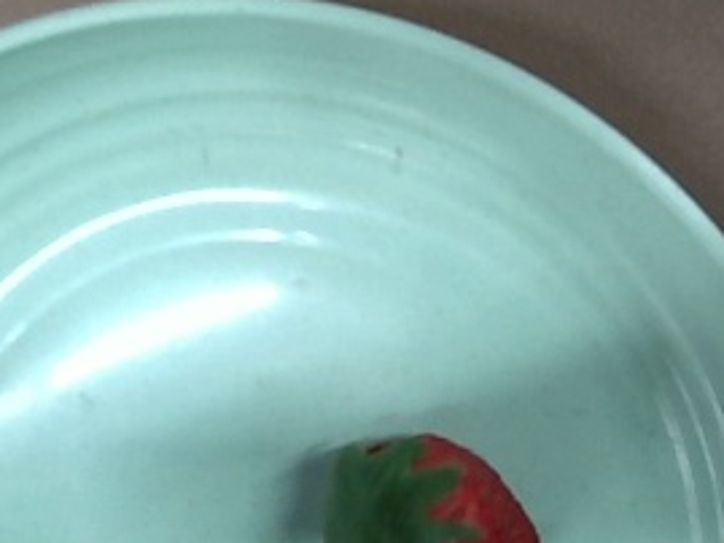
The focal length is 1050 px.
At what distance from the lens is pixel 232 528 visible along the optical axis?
0.617 ft

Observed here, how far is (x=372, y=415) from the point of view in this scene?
0.597ft

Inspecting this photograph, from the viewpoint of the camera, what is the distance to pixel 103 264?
183 millimetres

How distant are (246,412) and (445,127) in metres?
0.062

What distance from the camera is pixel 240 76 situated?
0.546 feet

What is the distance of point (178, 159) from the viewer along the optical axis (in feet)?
0.580

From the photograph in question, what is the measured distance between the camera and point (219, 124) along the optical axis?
0.568 ft

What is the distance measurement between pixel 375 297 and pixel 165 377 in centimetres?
4.0

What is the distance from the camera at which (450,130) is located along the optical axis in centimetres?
16.3

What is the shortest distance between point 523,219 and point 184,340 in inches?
2.46

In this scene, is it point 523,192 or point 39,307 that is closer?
point 523,192

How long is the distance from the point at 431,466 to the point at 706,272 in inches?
2.01

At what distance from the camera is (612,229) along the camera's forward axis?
16.1 cm

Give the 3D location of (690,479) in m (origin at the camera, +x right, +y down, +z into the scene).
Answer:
(0.055, 0.035, 0.171)

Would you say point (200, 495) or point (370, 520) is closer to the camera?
point (370, 520)

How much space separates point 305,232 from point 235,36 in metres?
0.036

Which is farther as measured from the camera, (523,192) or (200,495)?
(200,495)

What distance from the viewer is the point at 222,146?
17.5 centimetres

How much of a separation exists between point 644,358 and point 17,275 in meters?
0.108

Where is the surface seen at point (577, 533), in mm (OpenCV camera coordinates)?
(37, 45, 180)

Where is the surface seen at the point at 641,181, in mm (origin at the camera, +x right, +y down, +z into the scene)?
(41, -13, 151)
